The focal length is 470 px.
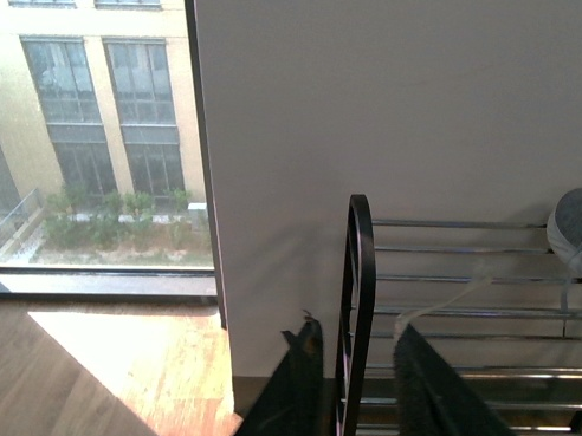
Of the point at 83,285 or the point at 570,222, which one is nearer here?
the point at 570,222

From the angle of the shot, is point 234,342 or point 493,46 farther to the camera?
point 234,342

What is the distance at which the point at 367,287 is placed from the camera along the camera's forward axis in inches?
16.30

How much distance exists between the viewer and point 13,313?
3.926 feet

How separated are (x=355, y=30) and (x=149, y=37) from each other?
55.6 cm

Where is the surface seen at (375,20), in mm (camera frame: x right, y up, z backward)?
(93, 217, -521)

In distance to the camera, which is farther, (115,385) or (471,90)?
(115,385)

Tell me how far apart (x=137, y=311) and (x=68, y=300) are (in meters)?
0.192

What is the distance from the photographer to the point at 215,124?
0.594 m

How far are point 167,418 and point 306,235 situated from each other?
54.0 centimetres

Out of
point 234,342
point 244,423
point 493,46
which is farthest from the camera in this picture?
point 234,342

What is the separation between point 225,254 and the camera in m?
0.703

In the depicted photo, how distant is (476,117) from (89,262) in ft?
3.464

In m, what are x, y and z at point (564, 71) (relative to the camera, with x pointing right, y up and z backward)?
(0.320, 0.172, -0.539)

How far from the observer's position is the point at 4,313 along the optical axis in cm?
119.7

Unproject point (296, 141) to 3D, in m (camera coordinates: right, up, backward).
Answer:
(0.007, 0.097, -0.601)

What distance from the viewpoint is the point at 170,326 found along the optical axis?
1.159 meters

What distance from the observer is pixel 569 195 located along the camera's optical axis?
57.9 cm

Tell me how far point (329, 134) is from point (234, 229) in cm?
19.6

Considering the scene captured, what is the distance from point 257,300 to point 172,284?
0.567m

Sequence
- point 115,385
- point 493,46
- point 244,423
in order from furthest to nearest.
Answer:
point 115,385 > point 493,46 > point 244,423

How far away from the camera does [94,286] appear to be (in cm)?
122.9

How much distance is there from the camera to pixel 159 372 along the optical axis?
1.042m
